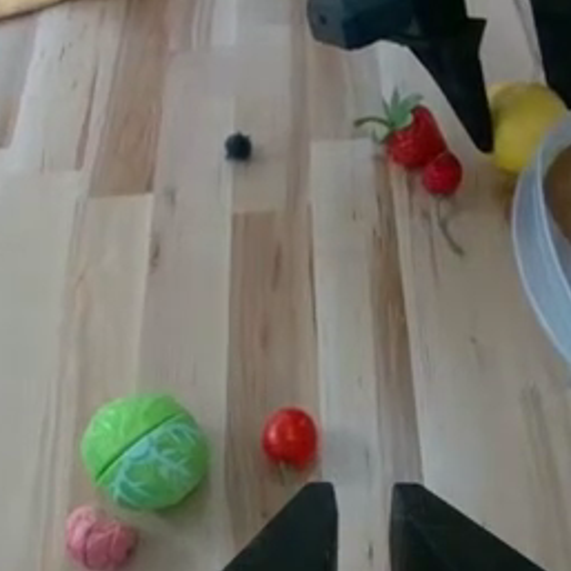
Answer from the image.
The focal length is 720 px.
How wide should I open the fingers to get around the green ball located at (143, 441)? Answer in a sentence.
Measured across, the green ball located at (143, 441) comes to 4.9 centimetres.

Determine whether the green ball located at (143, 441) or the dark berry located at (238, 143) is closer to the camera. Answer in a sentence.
Comparing how far the green ball located at (143, 441) and the dark berry located at (238, 143) are from the camera, the nearer is the green ball.

